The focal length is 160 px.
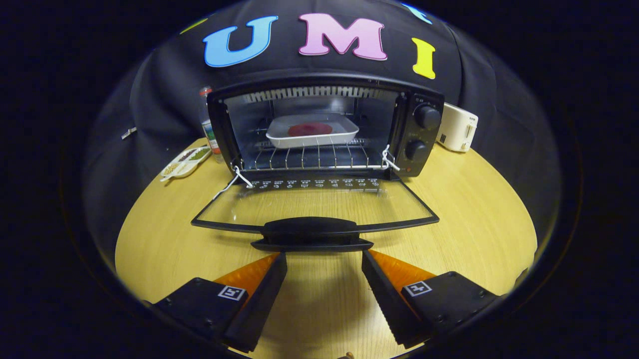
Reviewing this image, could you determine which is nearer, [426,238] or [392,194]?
[426,238]

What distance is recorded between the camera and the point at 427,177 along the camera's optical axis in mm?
298

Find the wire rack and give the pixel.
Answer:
(314,155)

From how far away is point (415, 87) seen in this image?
15.4 centimetres

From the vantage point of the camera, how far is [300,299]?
13.8 centimetres

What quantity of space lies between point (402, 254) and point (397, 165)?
0.16 meters

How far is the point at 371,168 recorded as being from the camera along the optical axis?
258 mm

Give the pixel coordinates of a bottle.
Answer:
(207,124)

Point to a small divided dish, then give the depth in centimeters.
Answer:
(185,161), 37.3 centimeters

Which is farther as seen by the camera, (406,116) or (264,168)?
(264,168)

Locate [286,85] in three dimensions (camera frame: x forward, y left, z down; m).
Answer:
(0.159, 0.045, -0.141)

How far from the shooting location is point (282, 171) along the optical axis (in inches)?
10.26

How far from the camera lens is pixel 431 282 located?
6.2 centimetres

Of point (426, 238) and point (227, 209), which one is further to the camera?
point (227, 209)

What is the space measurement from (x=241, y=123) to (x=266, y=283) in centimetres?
26.1

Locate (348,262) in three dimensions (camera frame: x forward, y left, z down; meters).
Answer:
(0.177, -0.029, 0.106)

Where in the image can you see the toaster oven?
(324, 130)

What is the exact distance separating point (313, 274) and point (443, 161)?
0.42 metres

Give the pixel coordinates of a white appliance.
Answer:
[458, 127]

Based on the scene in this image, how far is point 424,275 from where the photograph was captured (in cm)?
7.9

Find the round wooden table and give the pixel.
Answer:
[474, 209]

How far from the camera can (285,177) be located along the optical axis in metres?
0.27

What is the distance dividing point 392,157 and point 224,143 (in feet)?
0.85
